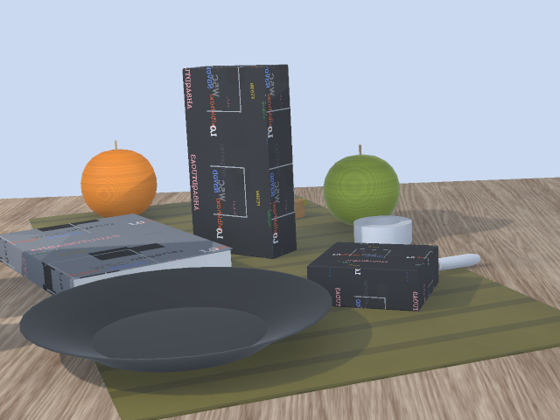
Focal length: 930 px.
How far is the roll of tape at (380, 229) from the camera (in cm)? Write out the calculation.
Real size ≈ 5.2 cm
Opposite edges: (353, 229), (411, 229)
Apparent size = 411 - 353 = 58 px
Depth = focal length * real size / apparent size = 930 * 5.2 / 58 = 83.4 cm
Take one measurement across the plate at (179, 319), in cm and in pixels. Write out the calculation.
Real size ≈ 19.2 cm
Opposite edges: (20, 331), (329, 309)
Apparent size = sqrt((329 - 20)^2 + (331 - 309)^2) = 310 px
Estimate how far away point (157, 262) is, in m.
0.730
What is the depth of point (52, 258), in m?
0.758
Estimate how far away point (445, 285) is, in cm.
70.8
